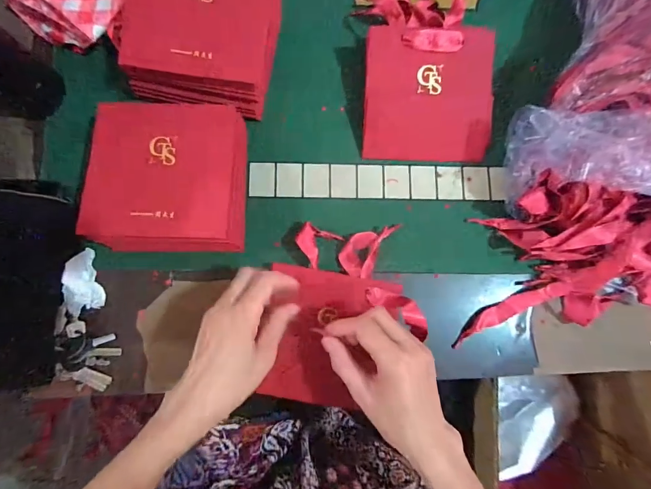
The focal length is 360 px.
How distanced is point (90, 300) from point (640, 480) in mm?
903

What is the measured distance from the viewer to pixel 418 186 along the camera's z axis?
0.418m

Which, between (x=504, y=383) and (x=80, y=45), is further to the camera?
(x=504, y=383)

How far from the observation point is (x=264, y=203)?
0.400m

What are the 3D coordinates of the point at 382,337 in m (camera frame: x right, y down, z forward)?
(0.047, 0.079, 0.313)

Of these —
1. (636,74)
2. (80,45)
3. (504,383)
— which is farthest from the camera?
(504,383)

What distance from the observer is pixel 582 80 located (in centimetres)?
35.6

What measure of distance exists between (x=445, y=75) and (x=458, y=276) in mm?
238

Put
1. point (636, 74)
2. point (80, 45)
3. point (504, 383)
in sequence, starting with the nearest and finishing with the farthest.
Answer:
point (636, 74), point (80, 45), point (504, 383)

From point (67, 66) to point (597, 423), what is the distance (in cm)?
105.3

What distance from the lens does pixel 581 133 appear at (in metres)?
0.344

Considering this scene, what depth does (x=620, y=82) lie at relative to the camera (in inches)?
13.43

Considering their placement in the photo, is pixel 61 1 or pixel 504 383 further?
pixel 504 383

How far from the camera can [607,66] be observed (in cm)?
34.4

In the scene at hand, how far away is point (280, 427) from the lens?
473 millimetres

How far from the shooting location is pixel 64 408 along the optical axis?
0.786 metres

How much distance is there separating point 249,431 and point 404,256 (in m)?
0.277

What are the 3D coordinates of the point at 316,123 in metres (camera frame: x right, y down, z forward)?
(-0.011, -0.142, 0.411)

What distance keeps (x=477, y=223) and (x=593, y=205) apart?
0.347 feet

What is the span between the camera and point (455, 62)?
395 millimetres

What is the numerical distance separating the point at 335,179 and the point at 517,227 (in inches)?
8.05

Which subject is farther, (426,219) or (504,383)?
(504,383)

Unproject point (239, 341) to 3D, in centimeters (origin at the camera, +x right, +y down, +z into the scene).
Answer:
(-7.4, 8.2, 30.5)
